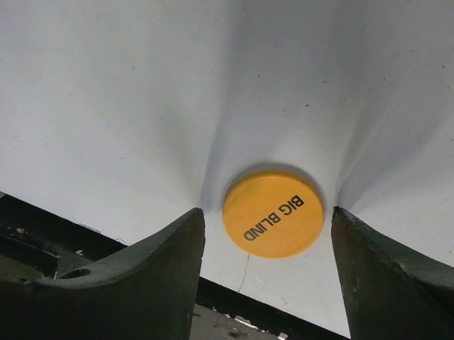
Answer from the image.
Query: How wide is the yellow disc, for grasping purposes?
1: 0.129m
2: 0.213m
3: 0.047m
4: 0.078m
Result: 3
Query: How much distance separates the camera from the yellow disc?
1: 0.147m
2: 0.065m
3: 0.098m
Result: 1
